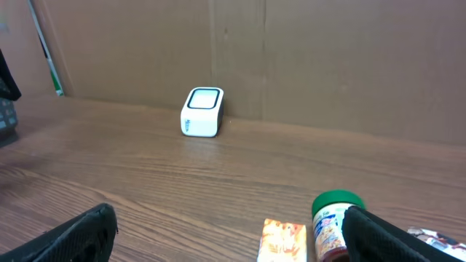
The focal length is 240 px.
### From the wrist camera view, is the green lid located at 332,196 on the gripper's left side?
No.

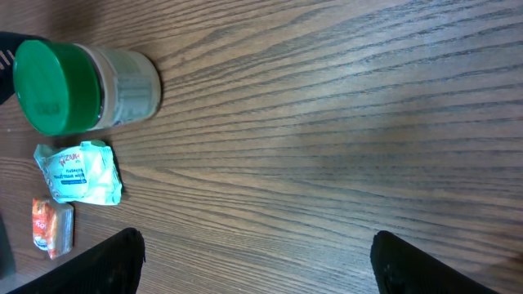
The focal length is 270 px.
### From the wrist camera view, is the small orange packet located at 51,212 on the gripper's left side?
Yes.

